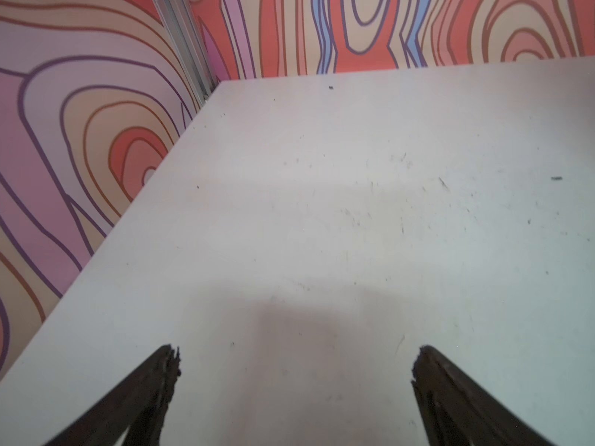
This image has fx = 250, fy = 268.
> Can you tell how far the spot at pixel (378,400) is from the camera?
It's roughly 13.8cm from the lens.
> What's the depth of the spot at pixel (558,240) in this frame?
It's about 17.4cm away.
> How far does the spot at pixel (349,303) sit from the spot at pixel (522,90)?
Estimated: 30.2cm.
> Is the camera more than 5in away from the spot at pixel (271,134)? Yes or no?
Yes
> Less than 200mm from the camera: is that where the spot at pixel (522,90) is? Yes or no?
No
